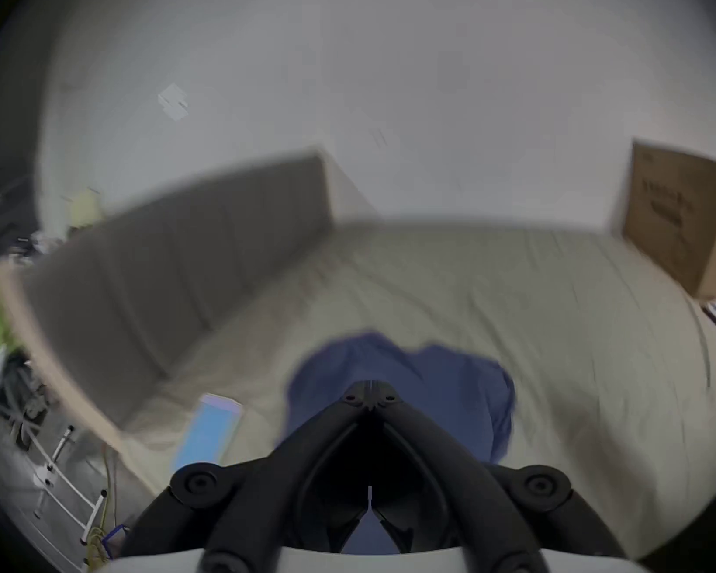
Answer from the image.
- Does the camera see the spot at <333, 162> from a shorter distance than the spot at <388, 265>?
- no
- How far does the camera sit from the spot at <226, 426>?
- approx. 32.1 cm
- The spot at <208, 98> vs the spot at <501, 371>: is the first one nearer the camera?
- no
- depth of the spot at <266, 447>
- approx. 29.2 cm
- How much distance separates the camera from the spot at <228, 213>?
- approx. 55.2 cm
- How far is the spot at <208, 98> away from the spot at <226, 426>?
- approx. 162.9 cm
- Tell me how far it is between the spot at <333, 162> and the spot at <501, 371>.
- approx. 107.1 cm
